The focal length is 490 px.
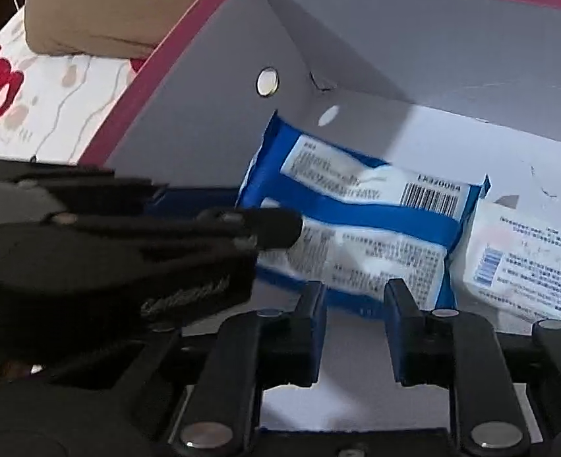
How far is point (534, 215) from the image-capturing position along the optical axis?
0.688 ft

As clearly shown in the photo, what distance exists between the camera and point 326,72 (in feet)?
0.948

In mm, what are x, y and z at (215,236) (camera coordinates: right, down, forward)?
(-19, 3, 147)

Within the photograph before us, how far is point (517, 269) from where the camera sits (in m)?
0.186

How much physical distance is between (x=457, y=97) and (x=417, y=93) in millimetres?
27

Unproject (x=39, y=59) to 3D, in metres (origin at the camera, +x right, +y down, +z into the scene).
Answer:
(-0.326, -0.210, 0.567)

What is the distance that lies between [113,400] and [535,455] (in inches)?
2.35

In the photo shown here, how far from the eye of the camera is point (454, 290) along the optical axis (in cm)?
20.1

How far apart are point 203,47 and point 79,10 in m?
0.298

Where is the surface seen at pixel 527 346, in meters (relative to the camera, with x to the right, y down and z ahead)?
(0.047, 0.024, 0.086)

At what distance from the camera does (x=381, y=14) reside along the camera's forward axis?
0.210 m

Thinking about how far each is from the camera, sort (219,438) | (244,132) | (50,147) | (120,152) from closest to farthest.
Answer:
(219,438) < (120,152) < (244,132) < (50,147)

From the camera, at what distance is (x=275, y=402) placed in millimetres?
237

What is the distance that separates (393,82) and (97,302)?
20.7 centimetres

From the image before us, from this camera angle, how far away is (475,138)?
24.2cm

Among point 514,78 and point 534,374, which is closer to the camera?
point 534,374

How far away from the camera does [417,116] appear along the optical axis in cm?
26.4

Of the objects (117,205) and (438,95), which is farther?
(438,95)

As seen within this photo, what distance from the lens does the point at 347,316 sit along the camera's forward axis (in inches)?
9.33

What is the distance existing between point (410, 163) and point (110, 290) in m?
0.188

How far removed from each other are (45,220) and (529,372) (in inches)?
5.26

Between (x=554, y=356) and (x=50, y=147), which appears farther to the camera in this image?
(x=50, y=147)

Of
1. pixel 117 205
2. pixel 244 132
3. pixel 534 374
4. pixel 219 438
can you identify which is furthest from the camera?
pixel 244 132
